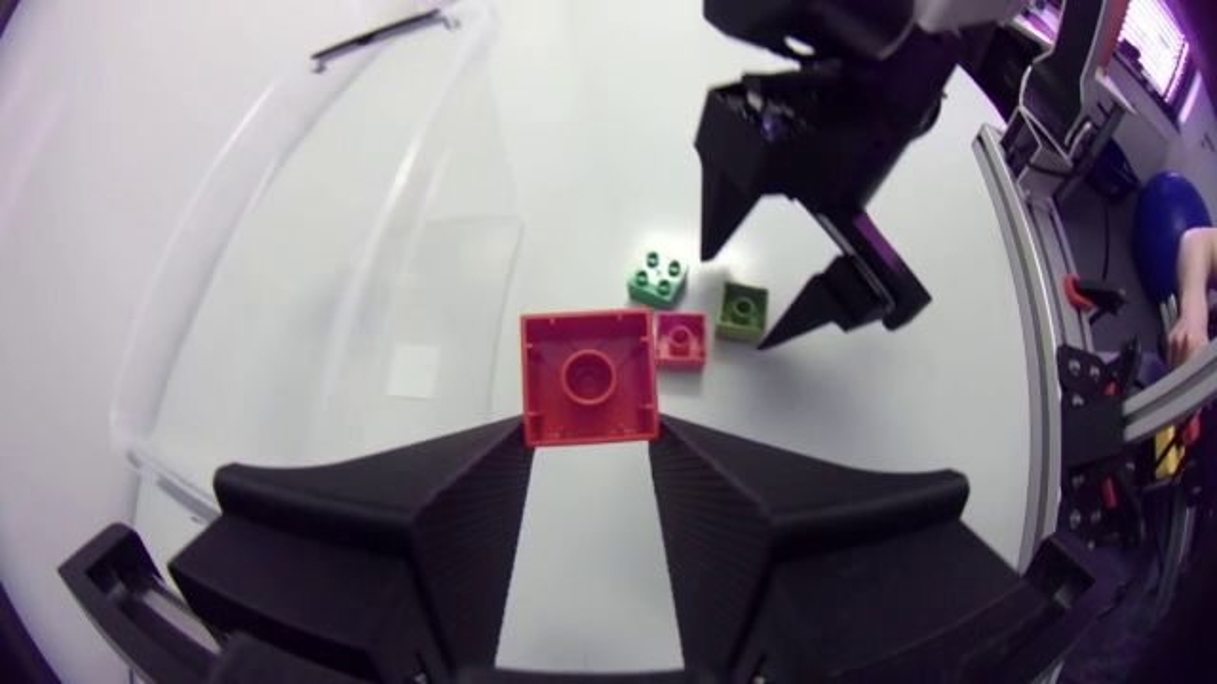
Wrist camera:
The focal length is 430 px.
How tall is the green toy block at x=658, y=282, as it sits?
0.9 inches
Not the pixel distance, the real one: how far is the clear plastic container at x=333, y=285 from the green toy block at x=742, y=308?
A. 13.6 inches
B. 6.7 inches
A
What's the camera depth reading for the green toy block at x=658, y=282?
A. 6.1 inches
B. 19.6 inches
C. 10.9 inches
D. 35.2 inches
C
